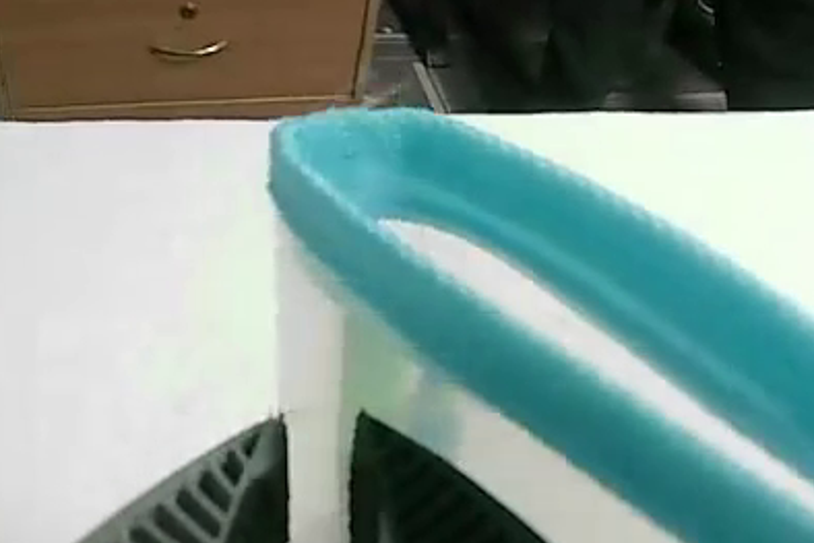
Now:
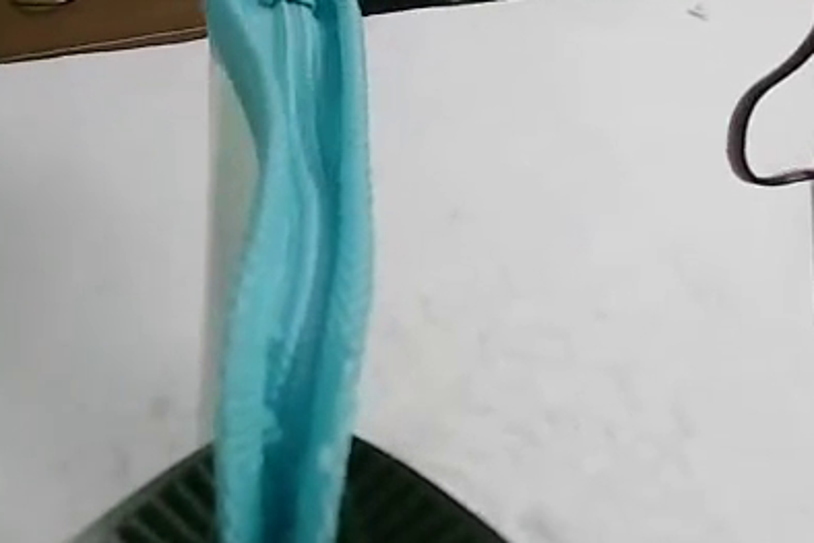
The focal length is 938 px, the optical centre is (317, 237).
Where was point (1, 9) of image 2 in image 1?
[138, 56]
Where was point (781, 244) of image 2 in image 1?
out of view
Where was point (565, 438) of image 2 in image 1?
out of view
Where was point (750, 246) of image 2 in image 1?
out of view
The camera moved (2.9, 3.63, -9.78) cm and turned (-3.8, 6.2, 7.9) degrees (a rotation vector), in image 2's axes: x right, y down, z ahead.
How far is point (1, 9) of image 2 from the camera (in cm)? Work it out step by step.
Match in image 1: (138, 56)
Lens distortion: small
Corrected for the turn = (138, 56) rotated by (3.8, -6.2, -7.9) degrees = (-2, 19)
Shift in y = 19 - 9 = 10 px
Pixels from centre = 19 - 237 = -218 px
Depth = (focal length · move down - pixels from centre · move ahead) / shift = (938 · 3.63 - (-218) · (-9.78)) / 10 = (3404.94 - 2132.04) / 10 = 1272.9 / 10 = 127.3 cm
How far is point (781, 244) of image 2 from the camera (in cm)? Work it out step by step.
Match in image 1: out of view, so can't triangulate
Depth ≈ 46.9 cm
